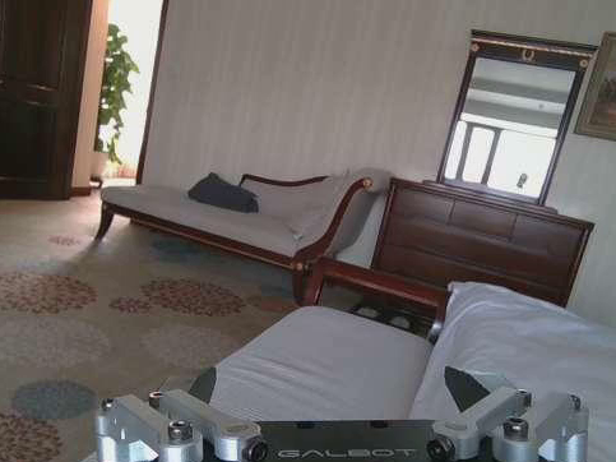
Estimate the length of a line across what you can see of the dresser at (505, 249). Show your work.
True span ≈ 109.2 cm
Edges: (383, 223), (579, 265)
Apparent span = √((579 − 383)² + (265 − 223)²) = 200 px
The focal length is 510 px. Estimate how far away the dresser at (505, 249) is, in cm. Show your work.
Depth = focal length × true span ÷ apparent span = 510 × 109.2 ÷ 200 = 278.5 cm
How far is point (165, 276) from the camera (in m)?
2.912
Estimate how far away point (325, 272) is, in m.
1.681
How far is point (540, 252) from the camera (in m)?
2.760
